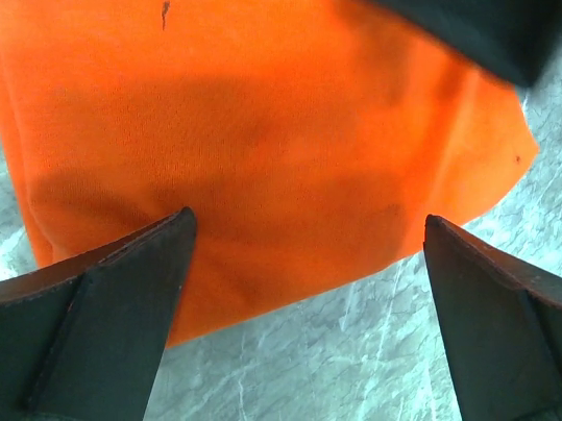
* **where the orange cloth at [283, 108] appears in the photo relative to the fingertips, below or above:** above
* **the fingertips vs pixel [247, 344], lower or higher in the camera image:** higher
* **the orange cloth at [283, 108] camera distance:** 15.5 cm
